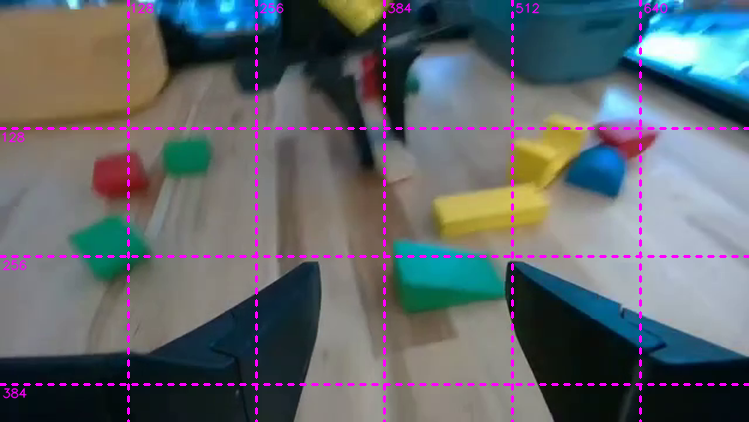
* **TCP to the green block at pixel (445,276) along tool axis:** 7.9cm
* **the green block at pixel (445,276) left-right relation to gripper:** right
